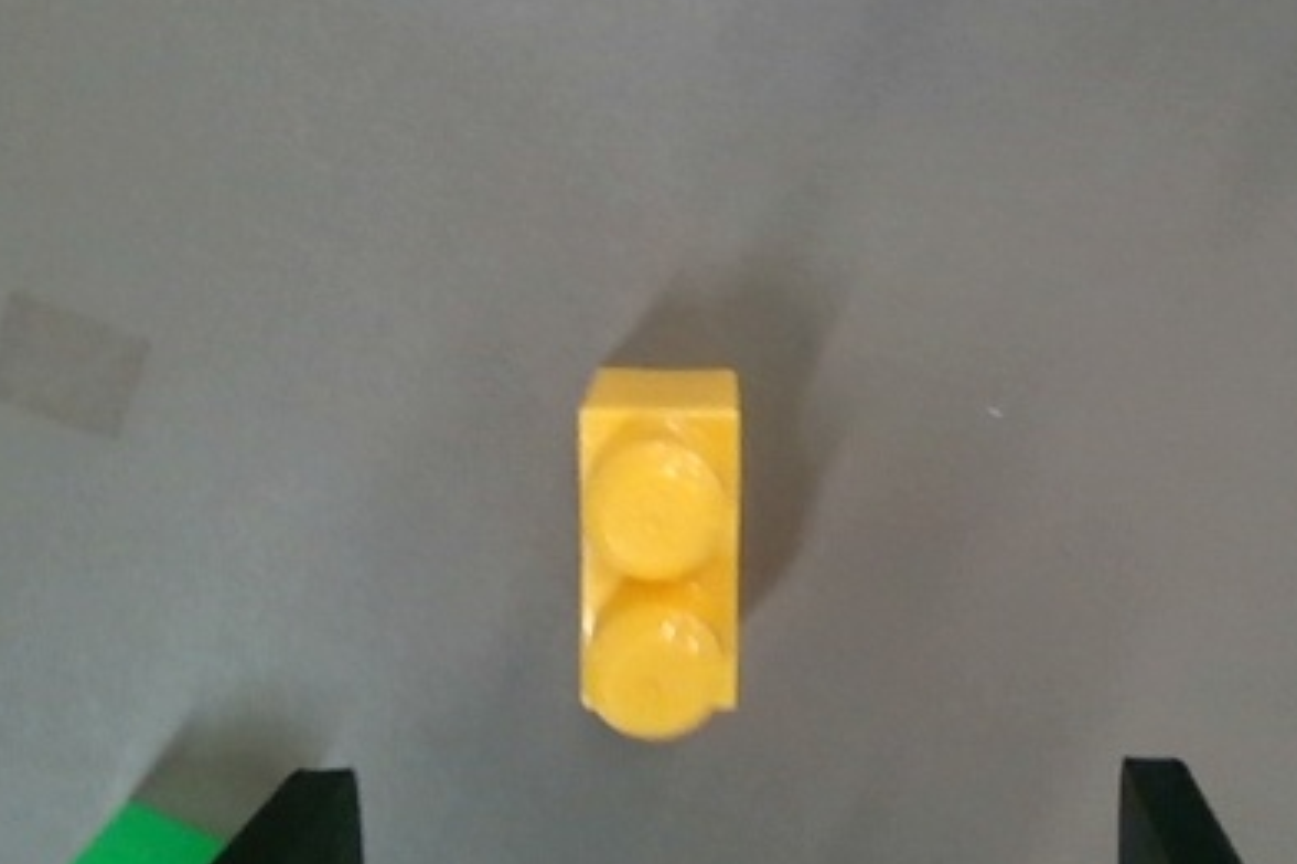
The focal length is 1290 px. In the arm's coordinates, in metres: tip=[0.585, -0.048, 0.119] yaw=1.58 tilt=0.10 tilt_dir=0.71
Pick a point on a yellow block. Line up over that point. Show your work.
Yellow block: at (660, 432)
Where the gripper would land: (744, 550)
Gap right in the picture: about -0.015 m
Gap up in the picture: about 0.024 m
Picture right, in the arm's axes = (cos(yaw), sin(yaw)) = (cos(1.58), sin(1.58)) = (-0.009, 1.000)
Picture up, in the arm's axes = (-sin(yaw), cos(yaw)) = (-1.000, -0.009)
Move = gap right * picture right + gap up * picture up = -0.015 * (-0.009, 1.000) + 0.024 * (-1.000, -0.009) = (-0.024, -0.015) m
New position = tip + move = (0.585, -0.048) + (-0.024, -0.015) = (0.561, -0.063) m
Distance to move = sqrt((-0.024)^2 + (-0.015)^2) = 0.028 m
Lined up before moving (within 0.02 m)? 0.028 >= 0.02, so no
